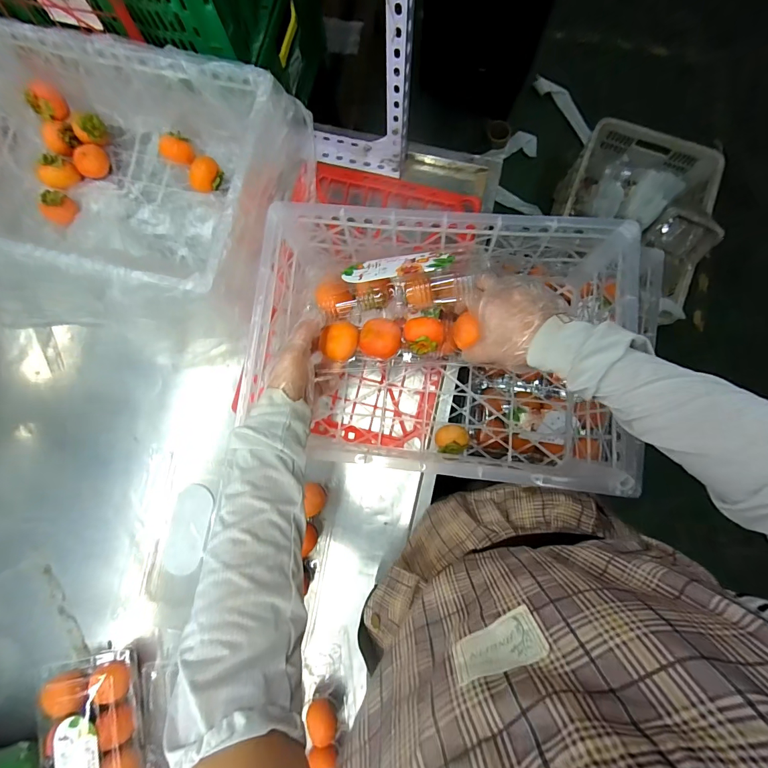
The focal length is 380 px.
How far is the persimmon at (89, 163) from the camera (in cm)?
64.7
